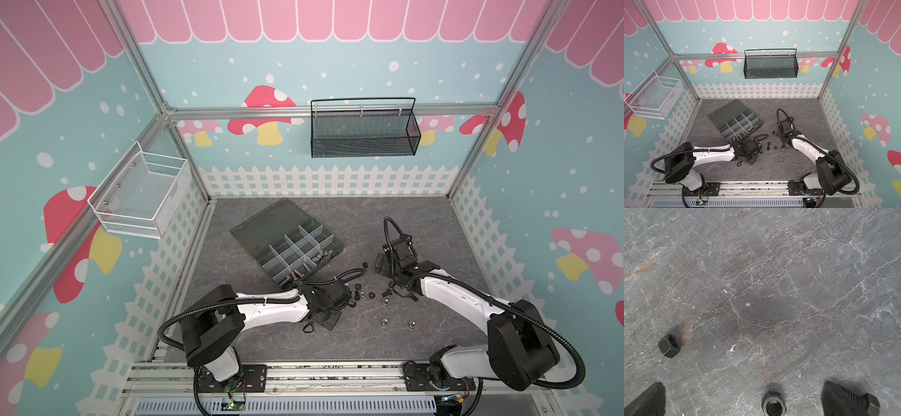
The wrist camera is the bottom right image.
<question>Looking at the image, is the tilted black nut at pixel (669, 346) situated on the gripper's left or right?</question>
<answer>Left.</answer>
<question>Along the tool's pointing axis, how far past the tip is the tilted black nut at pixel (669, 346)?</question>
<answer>7 centimeters.</answer>
